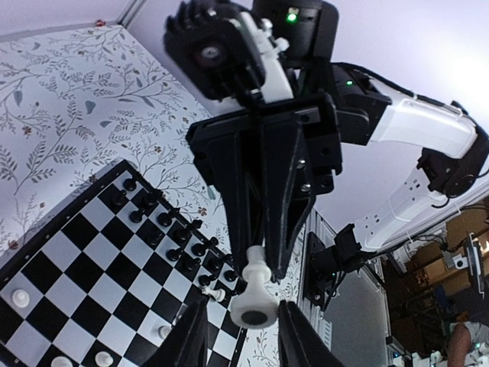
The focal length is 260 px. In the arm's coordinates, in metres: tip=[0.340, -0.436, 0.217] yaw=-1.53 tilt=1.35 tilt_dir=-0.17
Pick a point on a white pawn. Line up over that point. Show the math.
White pawn: pixel (254, 309)
Going straight down, the gripper lands at: (243, 311)
Error right in the picture ≈ 0.000 m
Error up in the picture ≈ 0.000 m
Picture right, in the arm's axes = (cos(yaw), sin(yaw)) = (cos(-1.53), sin(-1.53)) = (0.041, -0.999)
Picture up, in the arm's axes = (-sin(yaw), cos(yaw)) = (0.999, 0.041)
Move = error right × picture right + error up × picture up = 0.000 × (0.041, -0.999) + 0.000 × (0.999, 0.041) = (0.000, 0.000) m
Goal = tip + move = (0.340, -0.436) + (0.000, 0.000) = (0.340, -0.436) m
Length of the move = √(0.000² + 0.000²) = 0.000 m
Lined up before the move (within 0.02 m)? 0.000 < 0.02, so yes
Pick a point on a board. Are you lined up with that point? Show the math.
Board: pixel (102, 288)
Going straight down, the gripper lands at: (243, 311)
Error right in the picture ≈ -0.014 m
Error up in the picture ≈ 0.055 m
Picture right, in the arm's axes = (cos(yaw), sin(yaw)) = (cos(-1.53), sin(-1.53)) = (0.041, -0.999)
Picture up, in the arm's axes = (-sin(yaw), cos(yaw)) = (0.999, 0.041)
Move = error right × picture right + error up × picture up = -0.014 × (0.041, -0.999) + 0.055 × (0.999, 0.041) = (0.054, 0.016) m
Goal = tip + move = (0.340, -0.436) + (0.054, 0.016) = (0.394, -0.420) m
Length of the move = √(0.054² + 0.016²) = 0.056 m
Lined up (within 0.02 m)? 0.056 ≥ 0.02, so no
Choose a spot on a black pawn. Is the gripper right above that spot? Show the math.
Black pawn: pixel (173, 254)
Going straight down, the gripper lands at: (243, 311)
Error right in the picture ≈ 0.055 m, ignoring height (the point only appears left of the landing spot because of the viewpoint)
Error up in the picture ≈ 0.127 m
Picture right, in the arm's axes = (cos(yaw), sin(yaw)) = (cos(-1.53), sin(-1.53)) = (0.041, -0.999)
Picture up, in the arm's axes = (-sin(yaw), cos(yaw)) = (0.999, 0.041)
Move = error right × picture right + error up × picture up = 0.055 × (0.041, -0.999) + 0.127 × (0.999, 0.041) = (0.129, -0.050) m
Goal = tip + move = (0.340, -0.436) + (0.129, -0.050) = (0.469, -0.486) m
Length of the move = √(0.129² + (-0.050)²) = 0.138 m
Lined up (within 0.02 m)? 0.138 ≥ 0.02, so no
